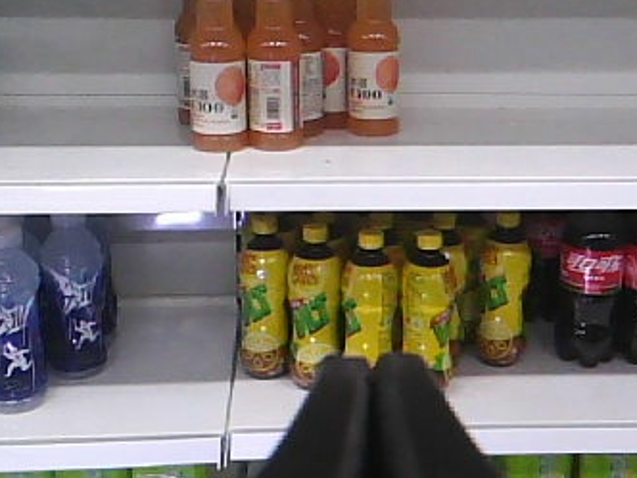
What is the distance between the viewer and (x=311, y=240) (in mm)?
1112

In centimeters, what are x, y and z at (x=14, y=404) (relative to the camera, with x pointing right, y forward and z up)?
(-34.6, 112.4, -18.7)

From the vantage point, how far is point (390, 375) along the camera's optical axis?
0.363ft

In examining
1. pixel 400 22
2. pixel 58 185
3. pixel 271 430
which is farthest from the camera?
pixel 400 22

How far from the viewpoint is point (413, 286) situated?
1.092m

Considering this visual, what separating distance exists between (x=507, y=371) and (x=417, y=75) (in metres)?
0.413

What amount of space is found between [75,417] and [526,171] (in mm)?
580

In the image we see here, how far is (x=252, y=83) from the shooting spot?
106.1 centimetres

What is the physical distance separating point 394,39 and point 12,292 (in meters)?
0.521

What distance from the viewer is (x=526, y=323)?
1.290 metres

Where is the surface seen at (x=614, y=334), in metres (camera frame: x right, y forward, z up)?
(0.381, 1.217, -0.124)

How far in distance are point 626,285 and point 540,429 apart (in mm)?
232

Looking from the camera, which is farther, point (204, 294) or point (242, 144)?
point (204, 294)

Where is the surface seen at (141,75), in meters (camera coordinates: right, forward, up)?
(-0.237, 1.275, 0.218)

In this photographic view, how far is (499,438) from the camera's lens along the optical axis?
42.66 inches

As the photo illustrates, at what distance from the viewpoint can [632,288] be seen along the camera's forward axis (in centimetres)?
118.1

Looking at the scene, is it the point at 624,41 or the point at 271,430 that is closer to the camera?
the point at 271,430

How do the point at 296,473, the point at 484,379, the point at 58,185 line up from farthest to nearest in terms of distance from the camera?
the point at 484,379, the point at 58,185, the point at 296,473

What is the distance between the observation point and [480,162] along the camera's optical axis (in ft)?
3.436

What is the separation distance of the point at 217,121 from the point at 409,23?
1.139ft

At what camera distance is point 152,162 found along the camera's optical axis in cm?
104.3

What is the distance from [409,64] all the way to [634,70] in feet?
1.018

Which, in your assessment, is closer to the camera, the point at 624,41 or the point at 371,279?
the point at 371,279
